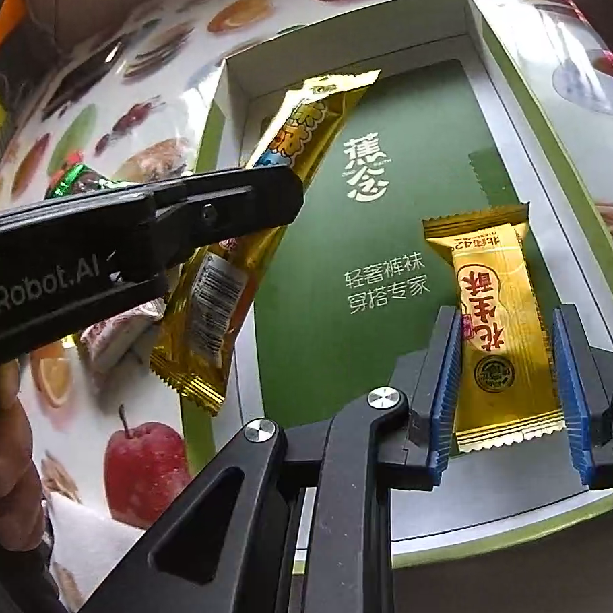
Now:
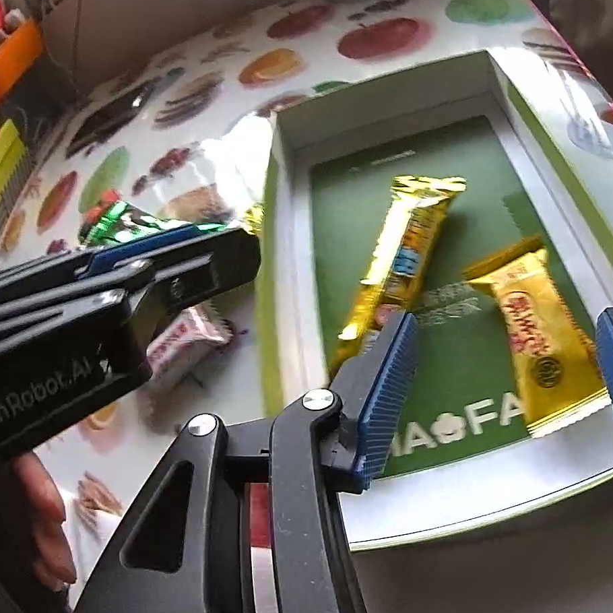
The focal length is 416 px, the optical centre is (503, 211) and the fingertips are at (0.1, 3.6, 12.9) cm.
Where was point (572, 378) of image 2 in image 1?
[526, 387]
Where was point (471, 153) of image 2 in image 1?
[439, 101]
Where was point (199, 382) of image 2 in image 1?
[138, 358]
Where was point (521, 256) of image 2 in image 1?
[488, 228]
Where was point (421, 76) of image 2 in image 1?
[387, 14]
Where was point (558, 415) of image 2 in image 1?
[500, 428]
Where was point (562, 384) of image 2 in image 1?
[510, 392]
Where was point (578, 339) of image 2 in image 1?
[542, 340]
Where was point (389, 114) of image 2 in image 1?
[353, 58]
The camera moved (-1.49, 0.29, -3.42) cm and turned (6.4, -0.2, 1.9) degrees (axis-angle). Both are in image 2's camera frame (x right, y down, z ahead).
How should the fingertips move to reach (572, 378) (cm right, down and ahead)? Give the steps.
Match in image 1: (526, 387)
Lens distortion: large, but it mostly cancels out here
Without the rotation = (526, 387) rotated by (-6.4, 0.2, -1.9) degrees = (536, 444)
Shift in y = 444 - 378 = 66 px
Pixels from centre = 444 - 211 = 233 px
Depth = (focal length × move down - pixels from centre × move ahead) / shift = (416 × 0.29 - 233 × (-3.42)) / 66 = (120.64 - (-796.86)) / 66 = 917.5 / 66 = 13.9 cm
Right of the camera ≈ 2.5 cm
Down from the camera ≈ 6.0 cm
Offset = (right, down, depth) - fingertips = (2.5, 6.0, 13.9) - (0.1, 3.6, 12.9) = (2.4, 2.4, 1.0) cm
Would the fingertips close on that exact spot? no
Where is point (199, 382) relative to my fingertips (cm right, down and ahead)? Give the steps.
Match in image 1: (138, 358)
Lens distortion: too large to triangulate
Depth ≈ 15.8 cm
Right of the camera ≈ -15.7 cm
Down from the camera ≈ 8.8 cm
Offset = (right, down, depth) - fingertips = (-15.7, 8.8, 15.8) - (0.1, 3.6, 12.9) = (-15.8, 5.2, 2.9) cm
Would the fingertips close on that exact spot? no
